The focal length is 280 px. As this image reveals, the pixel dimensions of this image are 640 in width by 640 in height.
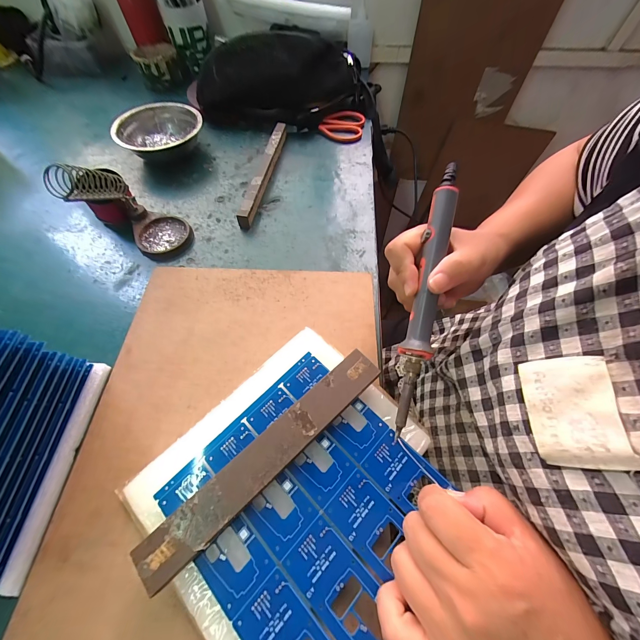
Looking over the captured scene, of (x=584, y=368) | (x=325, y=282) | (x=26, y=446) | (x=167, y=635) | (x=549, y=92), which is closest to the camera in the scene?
(x=584, y=368)

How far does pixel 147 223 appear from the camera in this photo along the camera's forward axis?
0.365 meters

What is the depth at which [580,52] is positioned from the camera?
52.2 centimetres

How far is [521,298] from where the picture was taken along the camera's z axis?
19.4 cm

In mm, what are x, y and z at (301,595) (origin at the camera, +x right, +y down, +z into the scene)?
(-12, 179, 181)

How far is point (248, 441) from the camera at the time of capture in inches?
8.86

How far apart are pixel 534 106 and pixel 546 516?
792 millimetres

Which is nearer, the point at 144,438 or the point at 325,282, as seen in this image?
the point at 144,438

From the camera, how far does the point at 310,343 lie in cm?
27.4

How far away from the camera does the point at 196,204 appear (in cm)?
39.6

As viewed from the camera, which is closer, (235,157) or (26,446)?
(26,446)

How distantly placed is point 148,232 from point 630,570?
0.487m

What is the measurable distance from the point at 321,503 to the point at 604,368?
0.641ft

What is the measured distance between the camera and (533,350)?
0.178m

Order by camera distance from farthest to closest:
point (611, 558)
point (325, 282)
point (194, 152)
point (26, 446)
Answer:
point (194, 152)
point (325, 282)
point (26, 446)
point (611, 558)

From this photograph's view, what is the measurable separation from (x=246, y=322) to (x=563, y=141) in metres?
0.842

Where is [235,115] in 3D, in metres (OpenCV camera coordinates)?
(-0.142, -0.341, 0.466)

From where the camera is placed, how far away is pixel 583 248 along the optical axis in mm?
175

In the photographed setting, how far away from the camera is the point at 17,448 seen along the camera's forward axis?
0.687 feet

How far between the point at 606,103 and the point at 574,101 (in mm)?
65

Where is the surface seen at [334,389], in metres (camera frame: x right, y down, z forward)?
(0.012, 0.058, 0.231)

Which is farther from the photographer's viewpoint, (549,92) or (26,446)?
(549,92)
